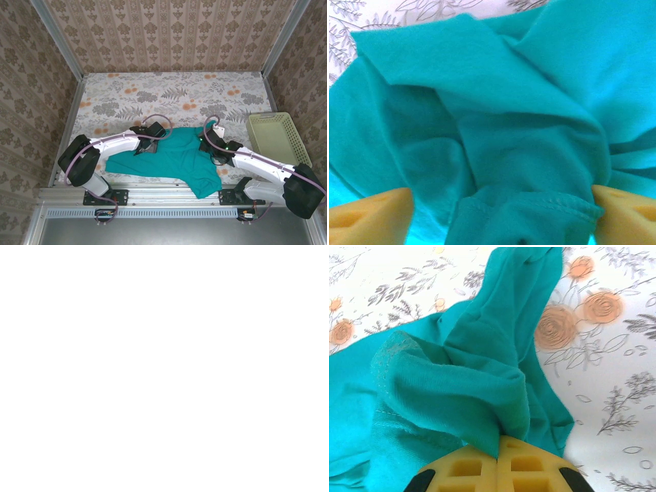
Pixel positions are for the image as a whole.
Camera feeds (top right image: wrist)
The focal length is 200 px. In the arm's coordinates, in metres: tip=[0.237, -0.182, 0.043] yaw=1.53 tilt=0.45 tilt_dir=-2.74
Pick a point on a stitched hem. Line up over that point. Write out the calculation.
Stitched hem: pixel (534, 202)
Where the gripper would land: (498, 195)
Error right in the image ≈ 0.017 m
Error up in the image ≈ 0.005 m (measured parallel to the ground, though from here the point appears below the landing spot)
Image right, in the arm's axes = (cos(yaw), sin(yaw)) = (cos(1.53), sin(1.53)) = (0.041, 0.999)
Image up, in the arm's axes = (-sin(yaw), cos(yaw)) = (-0.999, 0.041)
Move = error right × image right + error up × image up = 0.017 × (0.041, 0.999) + 0.005 × (-0.999, 0.041) = (-0.004, 0.017) m
Target = tip + move = (0.237, -0.182) + (-0.004, 0.017) = (0.233, -0.165) m
Distance to move = √((-0.004)² + 0.017²) = 0.017 m
Lined up before the move (within 0.02 m)? 0.017 < 0.02, so yes
